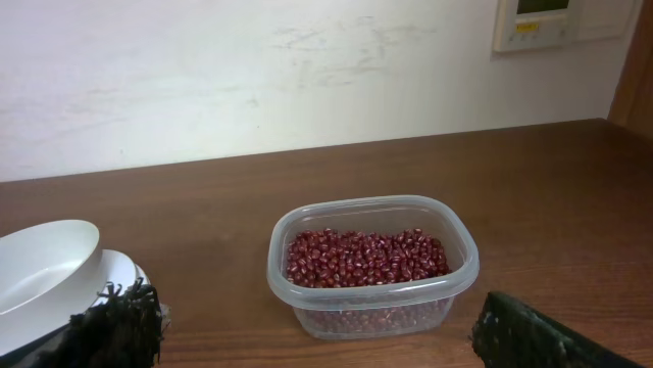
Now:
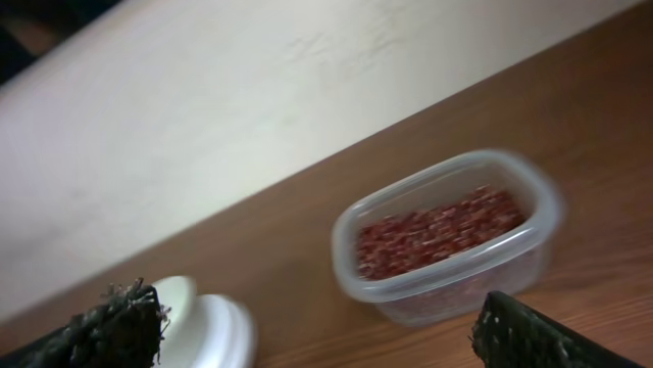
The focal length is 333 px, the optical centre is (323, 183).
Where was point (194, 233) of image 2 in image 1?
[111, 180]
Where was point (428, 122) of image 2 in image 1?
[383, 153]
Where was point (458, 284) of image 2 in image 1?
[377, 311]
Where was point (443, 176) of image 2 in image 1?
[389, 208]
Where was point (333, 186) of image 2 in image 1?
[277, 181]
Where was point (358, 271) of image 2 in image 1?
[288, 272]
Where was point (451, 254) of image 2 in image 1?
[379, 281]
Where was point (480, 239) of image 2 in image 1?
[406, 276]
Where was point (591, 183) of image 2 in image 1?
[502, 254]
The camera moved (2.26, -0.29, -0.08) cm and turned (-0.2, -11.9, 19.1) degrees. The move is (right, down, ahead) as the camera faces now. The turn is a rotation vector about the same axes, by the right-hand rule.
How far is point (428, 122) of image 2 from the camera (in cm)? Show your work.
In image 1: (383, 153)
Lens distortion: small
Corrected for the turn = (383, 153) rotated by (0.2, 11.9, -19.1) degrees = (442, 119)
Disparity in x = 442 - 428 = 14 px
Pixels from centre = 442 - 323 = 119 px
Depth = (focal length · move right - pixels from centre · move ahead) / disparity = (333 · 2.26 - 119 · (-0.08)) / 14 = (752.58 - (-9.52)) / 14 = 762.1 / 14 = 54.4 cm
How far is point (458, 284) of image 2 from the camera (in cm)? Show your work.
In image 1: (377, 311)
Lens distortion: small
Corrected for the turn = (377, 311) rotated by (0.2, 11.9, -19.1) degrees = (493, 280)
Disparity in x = 493 - 458 = 35 px
Pixels from centre = 493 - 323 = 170 px
Depth = (focal length · move right - pixels from centre · move ahead) / disparity = (333 · 2.26 - 170 · (-0.08)) / 35 = (752.58 - (-13.6)) / 35 = 766.18 / 35 = 21.9 cm
